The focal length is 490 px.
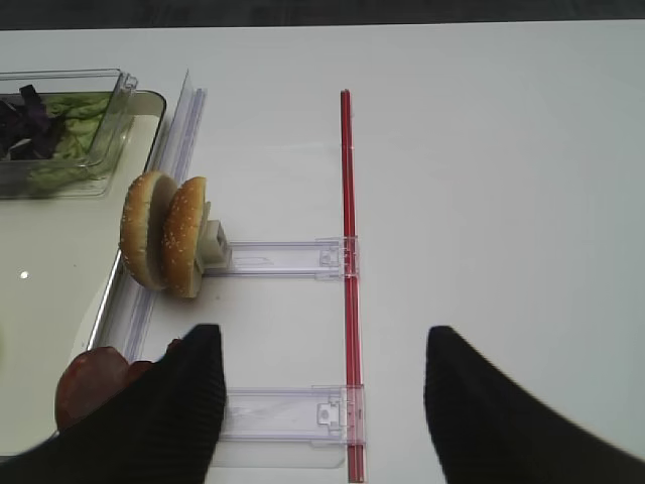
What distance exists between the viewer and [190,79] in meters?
0.575

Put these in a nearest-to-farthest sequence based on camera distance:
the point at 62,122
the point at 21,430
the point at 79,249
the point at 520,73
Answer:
the point at 21,430 < the point at 79,249 < the point at 62,122 < the point at 520,73

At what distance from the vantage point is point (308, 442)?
32.5 centimetres

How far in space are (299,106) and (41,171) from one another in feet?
0.852

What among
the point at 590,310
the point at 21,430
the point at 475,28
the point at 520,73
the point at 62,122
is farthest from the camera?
the point at 475,28

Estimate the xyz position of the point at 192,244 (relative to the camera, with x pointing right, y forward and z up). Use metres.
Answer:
(-0.090, 0.334, -0.012)

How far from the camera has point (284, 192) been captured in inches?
18.27

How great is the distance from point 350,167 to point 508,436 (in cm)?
42.0

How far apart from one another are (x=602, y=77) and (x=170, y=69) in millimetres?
498

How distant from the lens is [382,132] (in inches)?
20.19

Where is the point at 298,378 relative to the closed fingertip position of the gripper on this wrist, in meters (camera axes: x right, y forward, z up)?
(-0.019, 0.233, -0.076)

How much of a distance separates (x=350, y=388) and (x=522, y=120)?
13.43 inches

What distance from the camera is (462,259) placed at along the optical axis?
41.3cm

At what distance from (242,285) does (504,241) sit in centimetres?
22.5

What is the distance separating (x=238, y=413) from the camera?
0.096m

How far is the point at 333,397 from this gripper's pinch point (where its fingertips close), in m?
0.240

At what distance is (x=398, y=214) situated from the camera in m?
0.444

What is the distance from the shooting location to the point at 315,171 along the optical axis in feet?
1.573

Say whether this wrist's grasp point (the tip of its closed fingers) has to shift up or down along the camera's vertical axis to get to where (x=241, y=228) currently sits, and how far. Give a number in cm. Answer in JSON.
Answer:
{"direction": "up", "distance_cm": 3.2}

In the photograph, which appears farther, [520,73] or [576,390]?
[520,73]

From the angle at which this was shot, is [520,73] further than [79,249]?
Yes

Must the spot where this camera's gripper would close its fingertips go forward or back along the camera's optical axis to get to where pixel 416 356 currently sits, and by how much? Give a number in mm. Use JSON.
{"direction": "back", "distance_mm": 21}

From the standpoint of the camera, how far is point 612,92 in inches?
21.40

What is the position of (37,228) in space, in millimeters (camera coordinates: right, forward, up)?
(-255, 441, -1)

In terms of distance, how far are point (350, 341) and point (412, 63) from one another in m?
0.366

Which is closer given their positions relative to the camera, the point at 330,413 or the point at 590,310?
the point at 330,413

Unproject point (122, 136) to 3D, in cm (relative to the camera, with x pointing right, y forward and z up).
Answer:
(-20.5, 50.0, 9.1)
